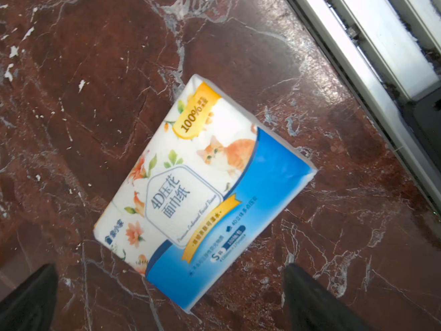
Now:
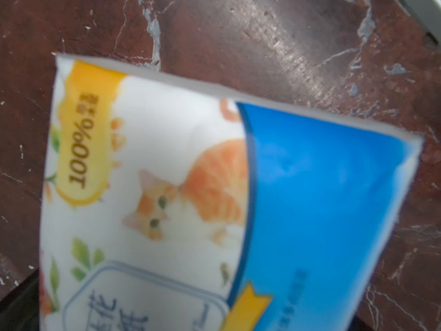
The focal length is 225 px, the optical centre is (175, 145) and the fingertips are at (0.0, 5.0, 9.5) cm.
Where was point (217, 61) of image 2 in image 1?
[215, 75]
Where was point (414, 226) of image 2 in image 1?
[323, 191]
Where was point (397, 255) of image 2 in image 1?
[312, 208]
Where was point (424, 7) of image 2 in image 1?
[339, 59]
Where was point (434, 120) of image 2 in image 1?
[340, 126]
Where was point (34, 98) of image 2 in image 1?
[106, 83]
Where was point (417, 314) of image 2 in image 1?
[321, 247]
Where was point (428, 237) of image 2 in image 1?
[331, 198]
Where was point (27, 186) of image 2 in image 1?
[95, 134]
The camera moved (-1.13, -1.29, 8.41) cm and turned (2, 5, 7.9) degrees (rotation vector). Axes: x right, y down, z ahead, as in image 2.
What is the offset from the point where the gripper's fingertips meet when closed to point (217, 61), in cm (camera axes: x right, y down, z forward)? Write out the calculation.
Same point in image 1: (215, 75)
Lens distortion: small
With the camera's turn undone = (215, 75) rotated by (-2, -5, -7.9) degrees = (186, 81)
Disparity in x = 186 - 217 = -31 px
Pixels from centre = 186 - 175 = 11 px
Depth = (focal length * move right - pixels from centre * move ahead) / disparity = (225 * (-1.13) - 11 * 8.41) / (-31) = (-254.25 - 92.51) / (-31) = -346.76 / (-31) = 11.2 cm
Right of the camera ~ 2.1 cm
Down from the camera ~ -3.9 cm
Offset = (right, down, depth) - fingertips = (2.1, -3.9, 11.2) - (0.0, 5.0, 9.5) = (2.1, -8.9, 1.7) cm
Between the fingers? no
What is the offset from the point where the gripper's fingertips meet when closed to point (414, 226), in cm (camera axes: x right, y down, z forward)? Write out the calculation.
Same point in image 1: (323, 191)
Lens distortion: small
With the camera's turn undone = (323, 191) rotated by (-2, -5, -7.9) degrees = (302, 178)
Disparity in x = 302 - 414 = -112 px
Pixels from centre = 302 - 175 = 127 px
Depth = (focal length * move right - pixels from centre * move ahead) / disparity = (225 * (-1.13) - 127 * 8.41) / (-112) = (-254.25 - 1068.07) / (-112) = -1322.32 / (-112) = 11.8 cm
Right of the camera ~ 12.6 cm
Down from the camera ~ 4.0 cm
Offset = (right, down, depth) - fingertips = (12.6, 4.0, 11.8) - (0.0, 5.0, 9.5) = (12.6, -1.0, 2.3) cm
Between the fingers? no
